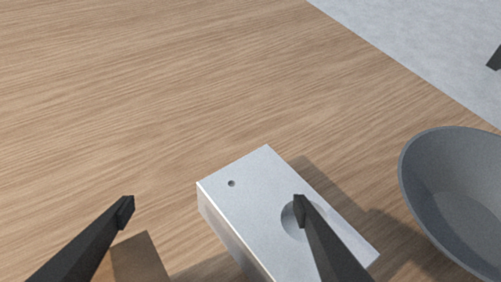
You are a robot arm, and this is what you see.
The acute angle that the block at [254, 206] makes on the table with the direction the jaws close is 54°.
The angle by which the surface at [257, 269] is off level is 90°.
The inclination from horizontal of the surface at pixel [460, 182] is 51°.
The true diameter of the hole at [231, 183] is 5 mm.
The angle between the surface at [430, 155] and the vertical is 38°.
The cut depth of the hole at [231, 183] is 4 mm.
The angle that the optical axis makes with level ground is 48°.
